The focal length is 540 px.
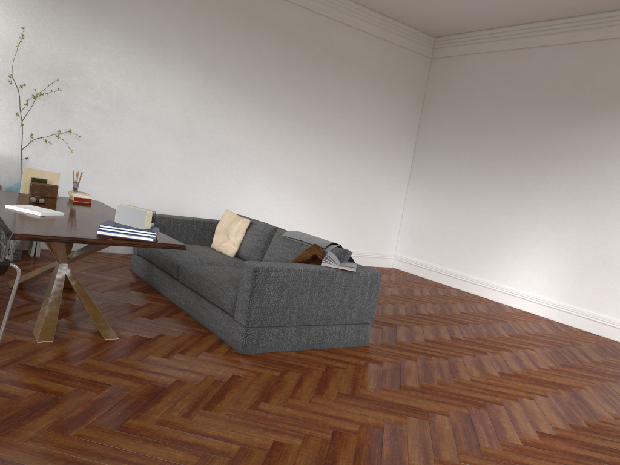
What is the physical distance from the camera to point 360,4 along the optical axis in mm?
8067

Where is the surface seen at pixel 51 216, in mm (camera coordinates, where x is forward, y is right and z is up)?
(3750, -1808, 194)

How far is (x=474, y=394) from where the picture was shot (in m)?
3.81

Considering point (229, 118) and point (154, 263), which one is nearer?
point (154, 263)

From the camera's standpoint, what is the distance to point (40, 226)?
10.7ft

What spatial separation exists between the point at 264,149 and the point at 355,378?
4632 millimetres

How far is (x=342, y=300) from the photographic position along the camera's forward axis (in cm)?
429

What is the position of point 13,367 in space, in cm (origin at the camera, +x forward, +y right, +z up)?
(301, -166, -69)

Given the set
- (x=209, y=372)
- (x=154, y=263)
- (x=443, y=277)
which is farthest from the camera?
(x=443, y=277)

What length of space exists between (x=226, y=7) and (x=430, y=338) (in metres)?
4.87

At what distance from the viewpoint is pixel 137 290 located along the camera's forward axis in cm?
510

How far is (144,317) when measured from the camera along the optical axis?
4.30 meters

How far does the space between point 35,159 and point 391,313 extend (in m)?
4.32

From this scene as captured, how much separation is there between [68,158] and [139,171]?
83cm

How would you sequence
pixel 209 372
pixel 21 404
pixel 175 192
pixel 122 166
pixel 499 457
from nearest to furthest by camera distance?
pixel 21 404
pixel 499 457
pixel 209 372
pixel 122 166
pixel 175 192

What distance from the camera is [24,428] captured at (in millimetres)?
2403

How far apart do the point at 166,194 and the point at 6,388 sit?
174 inches

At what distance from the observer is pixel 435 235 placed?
8848 mm

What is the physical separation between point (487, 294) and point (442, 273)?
90 cm

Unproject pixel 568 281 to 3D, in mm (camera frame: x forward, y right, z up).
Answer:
(6995, 3373, -490)

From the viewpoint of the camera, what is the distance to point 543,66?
7.48m

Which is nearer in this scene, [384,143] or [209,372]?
[209,372]

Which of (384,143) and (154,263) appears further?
(384,143)
